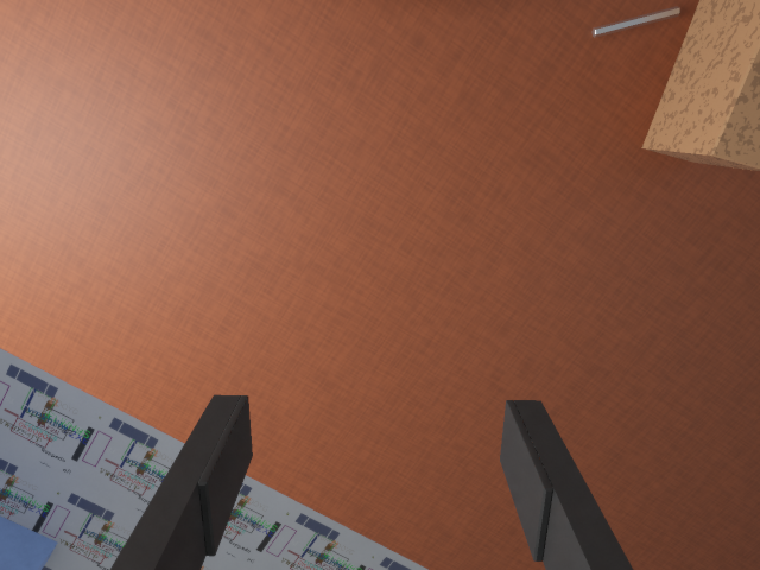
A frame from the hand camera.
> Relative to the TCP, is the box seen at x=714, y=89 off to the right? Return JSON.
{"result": true}
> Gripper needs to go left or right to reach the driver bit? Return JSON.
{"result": "right"}
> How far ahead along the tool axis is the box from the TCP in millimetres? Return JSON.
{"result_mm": 117}
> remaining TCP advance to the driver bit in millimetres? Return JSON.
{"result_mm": 159}
